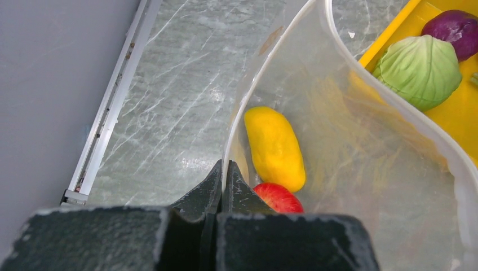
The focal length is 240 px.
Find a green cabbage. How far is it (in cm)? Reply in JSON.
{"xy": [417, 70], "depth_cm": 28.6}
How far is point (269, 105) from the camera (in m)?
0.367
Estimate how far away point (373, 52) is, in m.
0.316
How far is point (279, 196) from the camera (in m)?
0.264
